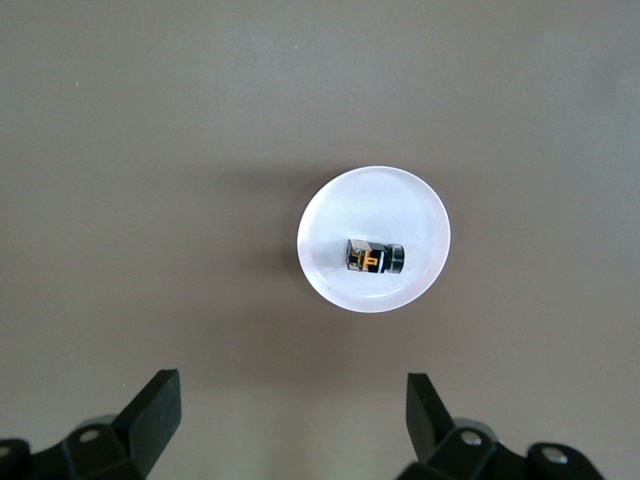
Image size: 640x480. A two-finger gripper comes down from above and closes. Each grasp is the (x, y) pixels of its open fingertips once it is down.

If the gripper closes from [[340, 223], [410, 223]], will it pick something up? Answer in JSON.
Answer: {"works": false, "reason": "misses"}

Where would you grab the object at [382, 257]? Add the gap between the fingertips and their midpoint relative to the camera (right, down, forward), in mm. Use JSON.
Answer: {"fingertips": [[339, 252], [407, 253]], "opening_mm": 84, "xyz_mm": [63, 14, 480]}

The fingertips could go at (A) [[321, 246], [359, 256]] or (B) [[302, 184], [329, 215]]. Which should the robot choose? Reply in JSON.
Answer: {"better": "B", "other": "misses"}

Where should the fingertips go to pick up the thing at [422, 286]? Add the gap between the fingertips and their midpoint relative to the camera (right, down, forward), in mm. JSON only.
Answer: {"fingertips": [[282, 226], [326, 236]], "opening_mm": 56, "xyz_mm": [-22, -12, 473]}

